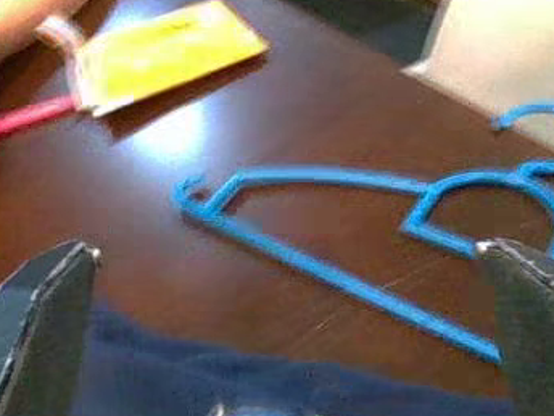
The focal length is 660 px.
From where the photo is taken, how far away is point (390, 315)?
1.100 feet

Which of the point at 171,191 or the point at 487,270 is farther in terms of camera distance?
the point at 171,191

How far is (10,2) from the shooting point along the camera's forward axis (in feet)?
1.890

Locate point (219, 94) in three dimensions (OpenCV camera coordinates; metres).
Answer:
(-0.044, -0.088, 0.501)

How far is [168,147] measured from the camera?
0.468 meters

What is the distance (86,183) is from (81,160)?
2.8cm

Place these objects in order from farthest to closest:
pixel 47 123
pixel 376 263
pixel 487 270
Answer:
pixel 47 123 → pixel 376 263 → pixel 487 270

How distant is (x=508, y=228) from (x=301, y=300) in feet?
0.384

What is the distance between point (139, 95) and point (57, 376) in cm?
43.0

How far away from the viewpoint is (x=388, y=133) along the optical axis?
43.3cm

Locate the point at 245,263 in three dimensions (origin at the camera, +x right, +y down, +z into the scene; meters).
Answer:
(-0.018, 0.032, 0.378)

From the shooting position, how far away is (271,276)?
0.368 m

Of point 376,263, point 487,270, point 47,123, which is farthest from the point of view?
point 47,123

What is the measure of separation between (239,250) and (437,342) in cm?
12.4

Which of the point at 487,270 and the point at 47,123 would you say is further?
the point at 47,123

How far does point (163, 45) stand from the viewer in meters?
0.544

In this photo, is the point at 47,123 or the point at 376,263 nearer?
the point at 376,263

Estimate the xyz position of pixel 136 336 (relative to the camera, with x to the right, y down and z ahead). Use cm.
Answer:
(-7.3, 6.6, 33.6)

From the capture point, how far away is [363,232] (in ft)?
1.235

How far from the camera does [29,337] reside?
0.261 ft

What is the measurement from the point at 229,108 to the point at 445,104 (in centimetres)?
15.4

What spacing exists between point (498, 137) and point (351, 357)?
0.175 m

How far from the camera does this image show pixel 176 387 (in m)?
0.274
